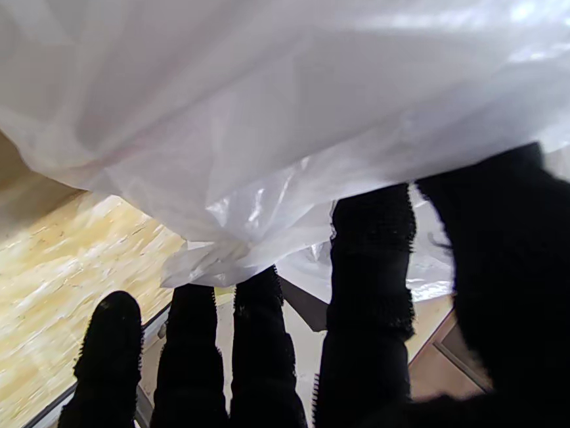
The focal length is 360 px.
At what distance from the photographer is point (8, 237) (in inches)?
5.40

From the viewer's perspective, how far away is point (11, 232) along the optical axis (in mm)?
137

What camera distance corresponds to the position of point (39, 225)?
0.15 meters

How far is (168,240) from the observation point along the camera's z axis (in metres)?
0.29

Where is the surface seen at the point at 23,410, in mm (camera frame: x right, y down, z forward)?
(-286, 215, 382)

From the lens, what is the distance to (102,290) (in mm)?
268

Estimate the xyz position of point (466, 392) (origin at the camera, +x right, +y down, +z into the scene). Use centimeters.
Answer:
(27.0, 26.6, 53.7)

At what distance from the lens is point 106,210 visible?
178 millimetres

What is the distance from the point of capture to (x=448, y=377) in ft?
1.77

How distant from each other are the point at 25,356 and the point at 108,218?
155 millimetres

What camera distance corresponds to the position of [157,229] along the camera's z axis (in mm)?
250

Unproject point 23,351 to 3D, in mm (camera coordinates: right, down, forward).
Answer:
(-182, 96, 245)

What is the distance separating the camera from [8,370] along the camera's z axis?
25.1 cm
